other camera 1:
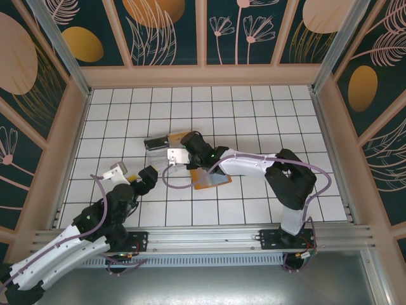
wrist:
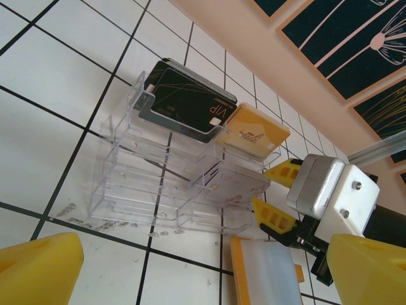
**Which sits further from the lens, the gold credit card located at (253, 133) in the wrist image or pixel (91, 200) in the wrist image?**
gold credit card located at (253, 133) in the wrist image

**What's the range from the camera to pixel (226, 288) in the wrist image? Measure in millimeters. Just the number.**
291

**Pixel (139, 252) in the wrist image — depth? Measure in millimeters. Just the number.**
243

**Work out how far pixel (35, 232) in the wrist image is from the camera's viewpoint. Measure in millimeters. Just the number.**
196

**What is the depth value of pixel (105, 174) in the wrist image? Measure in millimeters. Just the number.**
255

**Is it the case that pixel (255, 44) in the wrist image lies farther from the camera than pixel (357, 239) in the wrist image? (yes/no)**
Yes

